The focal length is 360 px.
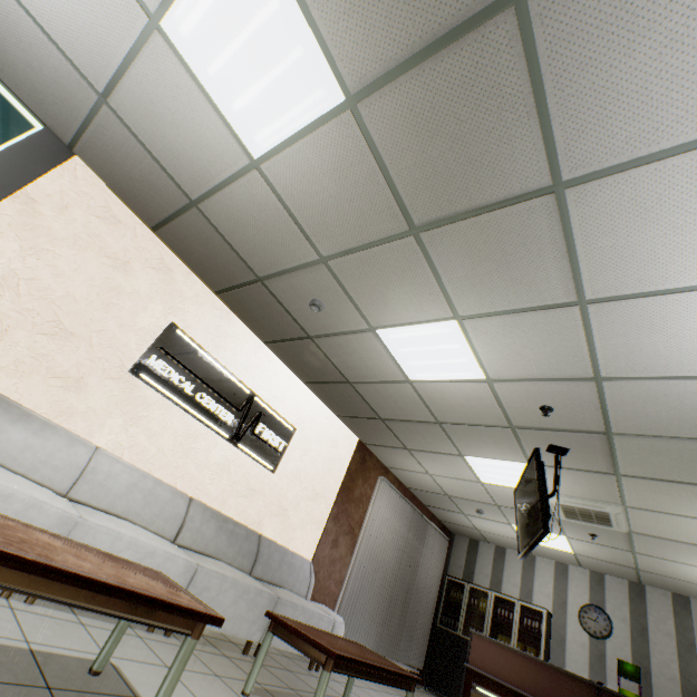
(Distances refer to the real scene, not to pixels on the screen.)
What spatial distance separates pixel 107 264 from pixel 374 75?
328 centimetres

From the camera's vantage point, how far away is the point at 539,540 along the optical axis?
3.68 m

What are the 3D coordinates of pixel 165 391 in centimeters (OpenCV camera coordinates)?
(-210, 50, 411)

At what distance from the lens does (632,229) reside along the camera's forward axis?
7.39 ft

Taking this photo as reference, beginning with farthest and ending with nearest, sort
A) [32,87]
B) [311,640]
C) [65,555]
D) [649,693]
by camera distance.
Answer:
[649,693], [32,87], [311,640], [65,555]

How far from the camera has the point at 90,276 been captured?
368cm

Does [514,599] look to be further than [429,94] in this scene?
Yes

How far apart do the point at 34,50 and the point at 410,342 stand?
4.13m

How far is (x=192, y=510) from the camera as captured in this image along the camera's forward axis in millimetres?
4105

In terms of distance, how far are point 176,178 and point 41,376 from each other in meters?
2.24

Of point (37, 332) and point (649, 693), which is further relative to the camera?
point (649, 693)

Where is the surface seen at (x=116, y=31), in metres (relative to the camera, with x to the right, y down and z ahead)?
(-1.62, -2.22, 2.50)

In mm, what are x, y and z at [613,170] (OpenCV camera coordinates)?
(1530, -1029, 2060)

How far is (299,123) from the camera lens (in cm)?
252

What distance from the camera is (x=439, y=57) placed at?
1948mm

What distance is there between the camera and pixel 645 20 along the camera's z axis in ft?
5.19

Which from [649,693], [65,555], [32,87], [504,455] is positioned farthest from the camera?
[649,693]

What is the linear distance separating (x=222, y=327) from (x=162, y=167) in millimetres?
2030

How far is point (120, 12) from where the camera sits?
2.39m

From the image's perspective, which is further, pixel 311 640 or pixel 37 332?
pixel 37 332

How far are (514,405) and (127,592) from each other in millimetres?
3915

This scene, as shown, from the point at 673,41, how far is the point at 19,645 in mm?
4455

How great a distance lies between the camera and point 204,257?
417 cm
